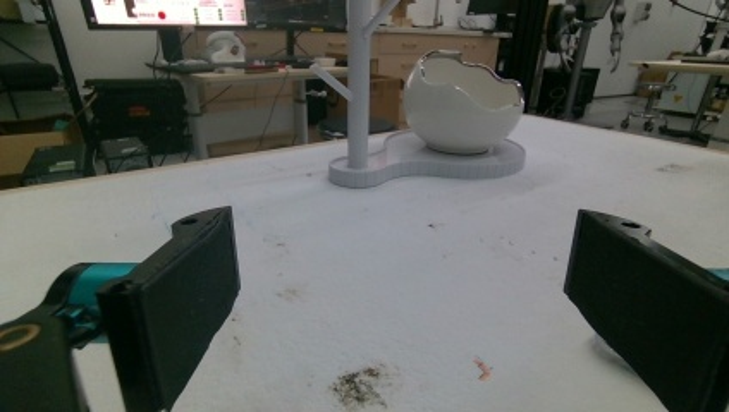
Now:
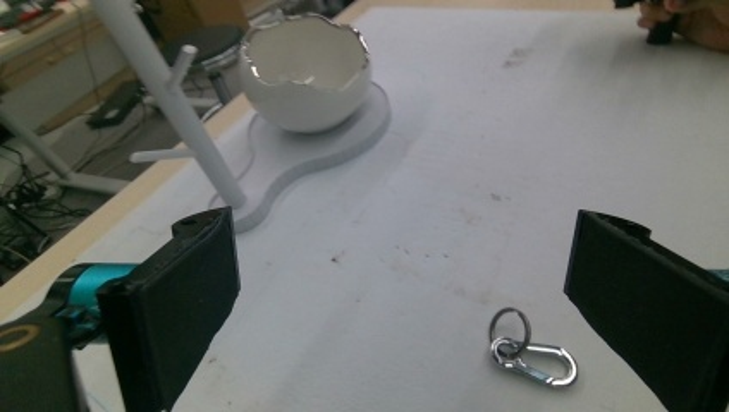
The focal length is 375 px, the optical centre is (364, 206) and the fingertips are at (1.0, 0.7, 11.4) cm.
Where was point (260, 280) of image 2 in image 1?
[353, 216]
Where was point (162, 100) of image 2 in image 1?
[352, 42]
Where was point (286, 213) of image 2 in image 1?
[396, 190]
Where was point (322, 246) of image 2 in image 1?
[423, 215]
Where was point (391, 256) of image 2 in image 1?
[492, 241]
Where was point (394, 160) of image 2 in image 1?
[517, 190]
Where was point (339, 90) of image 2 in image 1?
[489, 110]
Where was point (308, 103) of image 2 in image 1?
[457, 113]
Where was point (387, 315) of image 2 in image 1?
[474, 274]
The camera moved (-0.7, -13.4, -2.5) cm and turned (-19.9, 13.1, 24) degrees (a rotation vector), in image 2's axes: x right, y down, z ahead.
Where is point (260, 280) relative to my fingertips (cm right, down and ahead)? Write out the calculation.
Match in image 1: (353, 216)
Lens distortion: small
Corrected for the turn = (353, 216) rotated by (19.9, -13.1, -24) degrees = (241, 106)
Parallax in y = 106 - 280 = -174 px
Pixels from centre = 106 - 206 = -100 px
Depth = (focal length × move down - pixels from centre × move ahead) / parallax = (375 × (-13.4) - (-100) × (-2.5)) / (-174) = (-5025 - 250) / (-174) = -5275 / (-174) = 30.3 cm
Right of the camera ≈ -8.5 cm
Down from the camera ≈ 6.1 cm
From the fingertips = (right, down, depth) - fingertips = (-8.5, 6.1, 30.3) - (1.0, 0.7, 11.4) = (-9.5, 5.4, 18.9) cm
Between the fingers? no
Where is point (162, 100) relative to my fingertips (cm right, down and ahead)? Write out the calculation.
Match in image 1: (352, 42)
Lens distortion: small
Corrected for the turn = (352, 42) rotated by (19.9, -13.1, -24) degrees = (128, -116)
Parallax in y = -116 - 100 = -216 px
Pixels from centre = -116 - 206 = -322 px
Depth = (focal length × move down - pixels from centre × move ahead) / parallax = (375 × (-13.4) - (-322) × (-2.5)) / (-216) = (-5025 - 805) / (-216) = -5830 / (-216) = 27.0 cm
Right of the camera ≈ -14.8 cm
Down from the camera ≈ -7.7 cm
From the fingertips = (right, down, depth) - fingertips = (-14.8, -7.7, 27.0) - (1.0, 0.7, 11.4) = (-15.8, -8.4, 15.6) cm
Between the fingers? no
